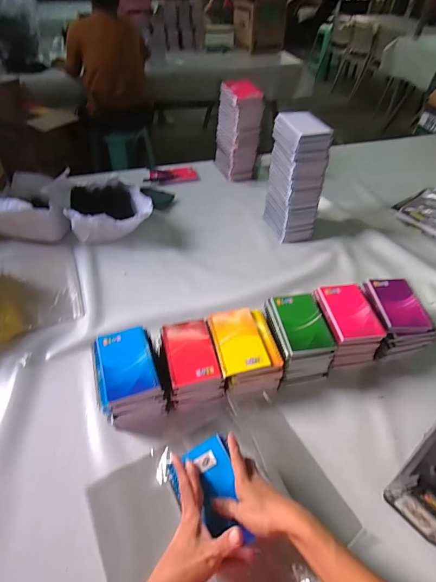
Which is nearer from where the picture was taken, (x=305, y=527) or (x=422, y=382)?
(x=305, y=527)

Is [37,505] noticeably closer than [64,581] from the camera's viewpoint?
No

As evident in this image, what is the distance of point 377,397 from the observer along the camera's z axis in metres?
0.616

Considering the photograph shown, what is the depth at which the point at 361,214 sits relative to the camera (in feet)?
3.304

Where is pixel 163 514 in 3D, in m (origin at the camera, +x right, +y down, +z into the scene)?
(-0.077, 0.315, 0.482)

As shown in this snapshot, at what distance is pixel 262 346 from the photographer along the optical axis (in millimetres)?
600

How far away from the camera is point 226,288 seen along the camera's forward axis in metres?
0.813

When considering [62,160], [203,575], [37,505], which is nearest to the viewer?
[203,575]

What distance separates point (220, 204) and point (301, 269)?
0.332m

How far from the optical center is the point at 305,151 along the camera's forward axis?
76.5cm

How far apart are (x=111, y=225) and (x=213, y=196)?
1.125ft

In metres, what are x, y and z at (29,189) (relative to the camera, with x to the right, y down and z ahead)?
(-0.514, -0.276, 0.931)

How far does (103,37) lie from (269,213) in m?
1.353

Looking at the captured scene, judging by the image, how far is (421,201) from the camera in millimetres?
1027

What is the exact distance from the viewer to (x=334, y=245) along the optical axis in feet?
2.988

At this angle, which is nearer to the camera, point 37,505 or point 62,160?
point 37,505

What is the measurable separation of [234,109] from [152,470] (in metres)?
0.897

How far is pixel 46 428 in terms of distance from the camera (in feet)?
1.828

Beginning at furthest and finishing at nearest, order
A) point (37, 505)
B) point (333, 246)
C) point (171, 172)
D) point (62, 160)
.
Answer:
1. point (62, 160)
2. point (171, 172)
3. point (333, 246)
4. point (37, 505)

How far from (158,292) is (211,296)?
0.125m

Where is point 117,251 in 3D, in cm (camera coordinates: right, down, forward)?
(-26.1, -10.2, 88.8)

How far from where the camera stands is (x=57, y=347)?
67.1 cm

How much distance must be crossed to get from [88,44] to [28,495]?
6.199 feet
